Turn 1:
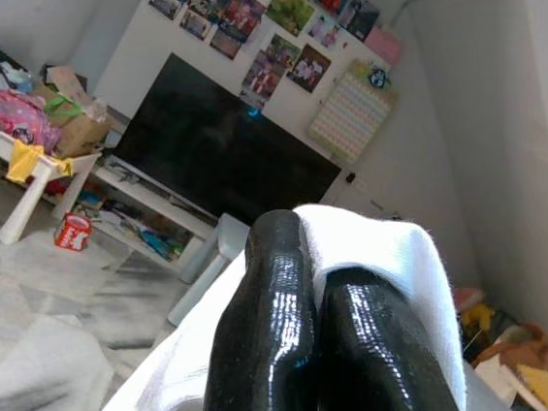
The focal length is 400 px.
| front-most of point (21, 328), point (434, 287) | Point (434, 287) |
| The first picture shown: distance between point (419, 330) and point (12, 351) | 140.7 centimeters |
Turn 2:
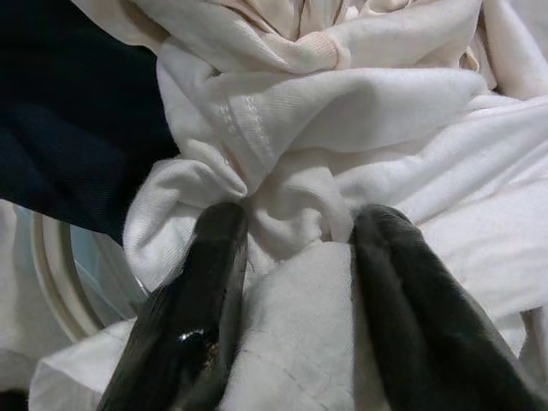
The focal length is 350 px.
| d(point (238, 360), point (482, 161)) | 9.7 centimeters |
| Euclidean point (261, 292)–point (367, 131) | 5.2 centimeters |
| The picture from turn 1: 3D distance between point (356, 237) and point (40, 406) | 129.5 centimeters |
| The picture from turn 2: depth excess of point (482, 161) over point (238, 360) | 4.5 centimeters |
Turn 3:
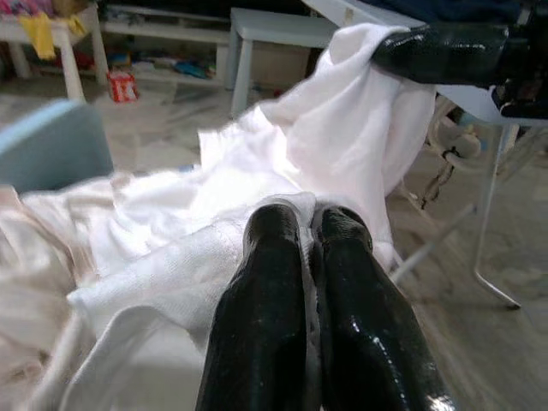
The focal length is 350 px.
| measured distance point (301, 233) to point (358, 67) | 15.7 centimeters |
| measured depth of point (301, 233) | 8.7 centimeters |
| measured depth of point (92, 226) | 28.4 centimeters |
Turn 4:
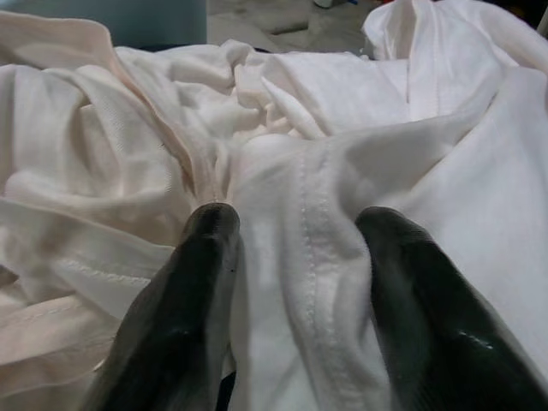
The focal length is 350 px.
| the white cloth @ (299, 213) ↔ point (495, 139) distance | 7.9 centimeters |
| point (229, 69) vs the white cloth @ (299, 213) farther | Point (229, 69) |
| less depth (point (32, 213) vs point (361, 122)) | Point (32, 213) |
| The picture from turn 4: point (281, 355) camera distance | 8.6 centimeters |
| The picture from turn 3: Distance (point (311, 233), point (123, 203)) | 27.0 centimeters |
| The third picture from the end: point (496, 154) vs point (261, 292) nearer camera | Point (261, 292) |
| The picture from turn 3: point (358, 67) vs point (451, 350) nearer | Point (358, 67) |
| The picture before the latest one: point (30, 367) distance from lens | 18.0 centimeters |
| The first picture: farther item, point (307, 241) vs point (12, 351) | Point (12, 351) |
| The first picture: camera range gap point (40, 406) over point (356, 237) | 98.5 centimeters |
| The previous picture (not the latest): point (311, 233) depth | 8.8 centimeters |
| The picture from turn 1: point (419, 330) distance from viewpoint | 6.1 centimeters |
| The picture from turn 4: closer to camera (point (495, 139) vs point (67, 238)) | Point (67, 238) |
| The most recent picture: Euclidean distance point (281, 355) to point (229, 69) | 17.9 centimeters |
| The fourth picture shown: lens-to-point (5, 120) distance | 11.5 centimeters |
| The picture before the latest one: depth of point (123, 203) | 31.4 centimeters |
